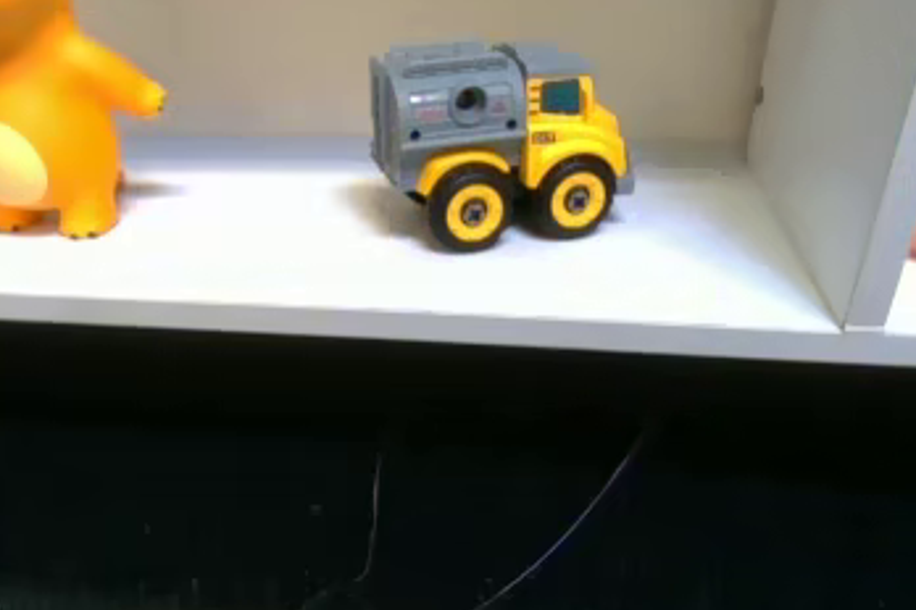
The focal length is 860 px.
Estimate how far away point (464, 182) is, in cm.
31.8
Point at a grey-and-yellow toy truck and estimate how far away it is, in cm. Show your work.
Position in the image: (490, 122)
Edges: (491, 45), (507, 215)
Size in pixels = √((507 - 491)² + (215 - 45)²) = 171 px
Actual size ≈ 6.3 cm
Distance from the camera = focal length × actual size / size in pixels = 860 × 6.3 / 171 = 31.7 cm
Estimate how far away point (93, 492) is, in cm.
36.5
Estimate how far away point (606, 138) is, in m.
0.328
